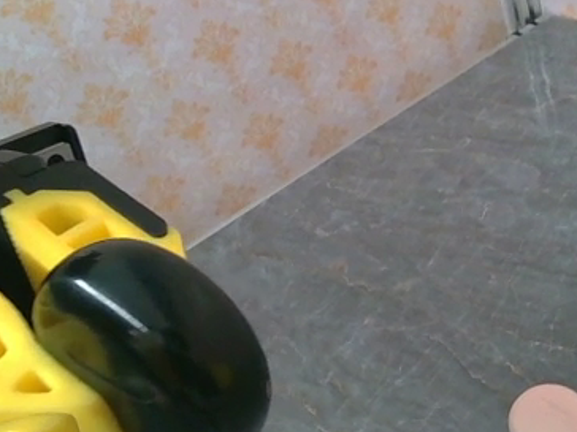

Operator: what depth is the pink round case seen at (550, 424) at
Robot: Around 349 millimetres
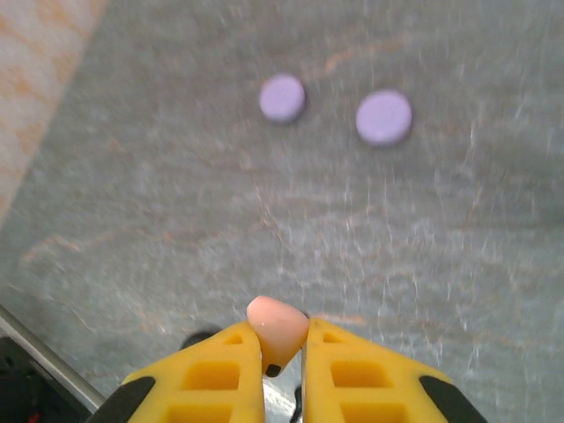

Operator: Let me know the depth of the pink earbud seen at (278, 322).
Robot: Around 82 millimetres
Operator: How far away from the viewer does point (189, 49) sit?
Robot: Around 461 millimetres
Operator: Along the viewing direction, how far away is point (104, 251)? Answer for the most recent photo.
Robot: Around 430 millimetres
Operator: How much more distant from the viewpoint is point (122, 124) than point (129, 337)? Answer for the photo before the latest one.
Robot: Around 599 millimetres
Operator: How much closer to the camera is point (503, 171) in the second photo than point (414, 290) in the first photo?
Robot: 232 millimetres
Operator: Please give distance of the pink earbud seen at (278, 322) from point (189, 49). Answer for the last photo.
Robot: Around 468 millimetres
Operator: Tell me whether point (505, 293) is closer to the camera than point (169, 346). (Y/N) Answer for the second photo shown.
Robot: Y
